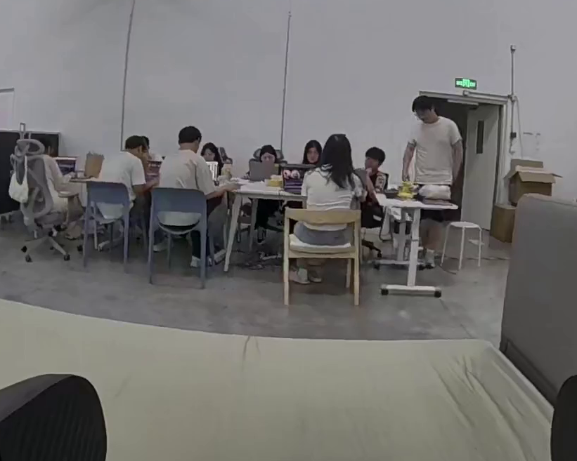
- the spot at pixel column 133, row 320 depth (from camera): 243 cm
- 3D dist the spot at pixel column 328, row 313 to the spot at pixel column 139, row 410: 200 cm
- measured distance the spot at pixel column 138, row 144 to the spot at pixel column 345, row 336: 258 cm
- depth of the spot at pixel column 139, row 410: 85 cm
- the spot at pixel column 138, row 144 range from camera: 359 cm
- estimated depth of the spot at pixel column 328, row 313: 275 cm
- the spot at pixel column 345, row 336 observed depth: 238 cm
